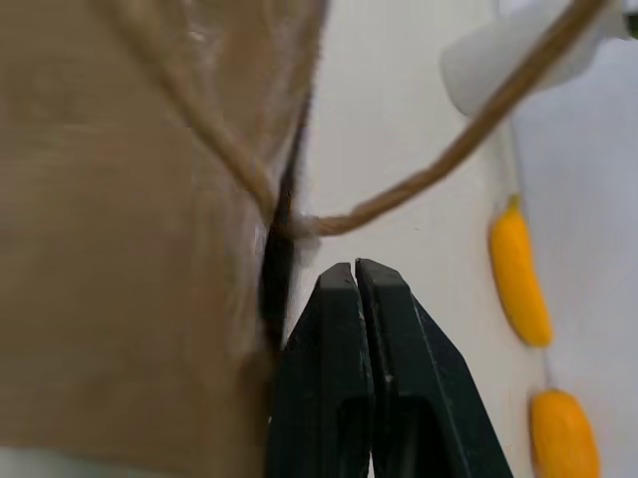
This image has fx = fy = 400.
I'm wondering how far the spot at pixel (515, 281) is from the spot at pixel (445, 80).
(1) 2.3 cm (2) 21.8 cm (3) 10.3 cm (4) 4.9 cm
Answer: 2
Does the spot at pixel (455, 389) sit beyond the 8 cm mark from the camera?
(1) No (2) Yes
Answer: 1
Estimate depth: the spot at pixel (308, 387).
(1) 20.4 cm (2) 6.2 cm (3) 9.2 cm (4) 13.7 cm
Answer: 2
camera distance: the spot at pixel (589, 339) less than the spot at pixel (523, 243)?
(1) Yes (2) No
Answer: 2
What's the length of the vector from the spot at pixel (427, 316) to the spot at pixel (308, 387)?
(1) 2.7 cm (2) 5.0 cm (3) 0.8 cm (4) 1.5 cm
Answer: 1
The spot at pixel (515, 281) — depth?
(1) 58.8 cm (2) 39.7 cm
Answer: 2
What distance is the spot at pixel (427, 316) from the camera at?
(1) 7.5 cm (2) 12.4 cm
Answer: 1
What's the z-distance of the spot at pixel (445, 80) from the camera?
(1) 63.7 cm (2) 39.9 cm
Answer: 2
